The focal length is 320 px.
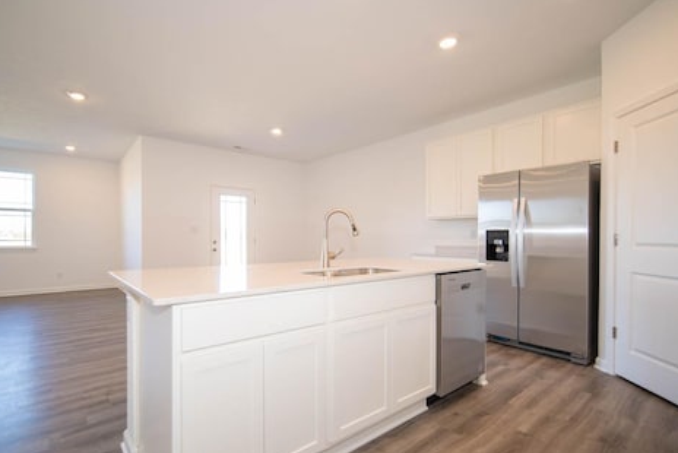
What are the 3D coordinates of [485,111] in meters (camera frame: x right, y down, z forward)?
(1.75, -1.40, 4.28)

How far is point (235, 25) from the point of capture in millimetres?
2336

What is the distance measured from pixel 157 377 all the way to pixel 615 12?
3643 millimetres

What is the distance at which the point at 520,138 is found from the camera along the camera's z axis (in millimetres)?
3672

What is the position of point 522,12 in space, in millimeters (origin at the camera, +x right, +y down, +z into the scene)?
(1230, -1478, 2463)

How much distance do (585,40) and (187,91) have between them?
3594mm

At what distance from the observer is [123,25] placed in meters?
2.22

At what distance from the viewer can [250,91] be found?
11.2ft

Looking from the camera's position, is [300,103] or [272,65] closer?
[272,65]

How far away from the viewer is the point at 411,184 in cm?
508

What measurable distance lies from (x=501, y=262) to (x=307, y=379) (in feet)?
8.97

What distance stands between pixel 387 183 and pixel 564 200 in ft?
8.61

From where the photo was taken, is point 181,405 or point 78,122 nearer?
point 181,405

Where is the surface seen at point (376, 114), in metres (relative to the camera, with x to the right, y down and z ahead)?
(0.42, -1.43, 4.29)

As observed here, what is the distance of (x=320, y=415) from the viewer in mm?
1512

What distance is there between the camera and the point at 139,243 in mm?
4670

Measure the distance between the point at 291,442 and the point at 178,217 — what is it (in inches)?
179

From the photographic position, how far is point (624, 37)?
276 cm

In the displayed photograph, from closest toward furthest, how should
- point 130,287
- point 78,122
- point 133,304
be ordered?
point 130,287
point 133,304
point 78,122

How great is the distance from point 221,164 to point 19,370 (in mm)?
4028

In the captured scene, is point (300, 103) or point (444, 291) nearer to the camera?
point (444, 291)

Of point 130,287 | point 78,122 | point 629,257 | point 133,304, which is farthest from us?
point 78,122

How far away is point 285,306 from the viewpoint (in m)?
1.39
